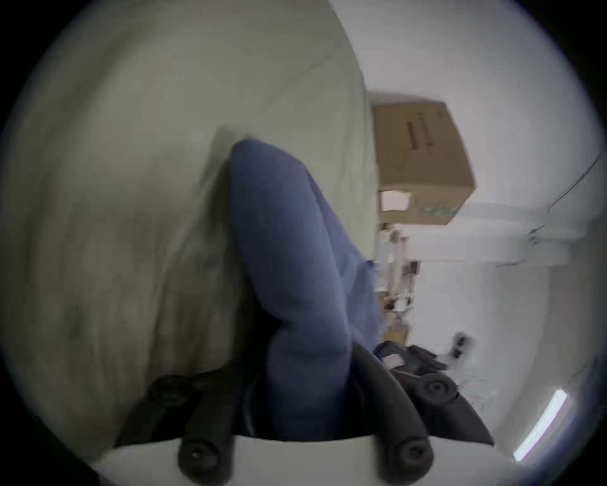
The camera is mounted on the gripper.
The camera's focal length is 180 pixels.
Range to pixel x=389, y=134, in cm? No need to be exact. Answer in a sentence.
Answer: The distance from the camera to pixel x=389, y=134 is 75 cm.
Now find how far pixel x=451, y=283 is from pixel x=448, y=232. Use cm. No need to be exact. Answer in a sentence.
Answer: The 3D distance between pixel x=448, y=232 and pixel x=451, y=283 comes to 71 cm.
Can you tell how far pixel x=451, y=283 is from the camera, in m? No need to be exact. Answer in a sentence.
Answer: Pixel x=451, y=283 appears at a camera distance of 1.88 m.
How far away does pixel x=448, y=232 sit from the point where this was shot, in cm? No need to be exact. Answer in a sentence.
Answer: Pixel x=448, y=232 is at a depth of 202 cm.
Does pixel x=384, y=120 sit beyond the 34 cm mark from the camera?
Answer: yes
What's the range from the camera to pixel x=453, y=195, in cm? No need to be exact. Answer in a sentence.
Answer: The distance between the lens and pixel x=453, y=195 is 64 cm.
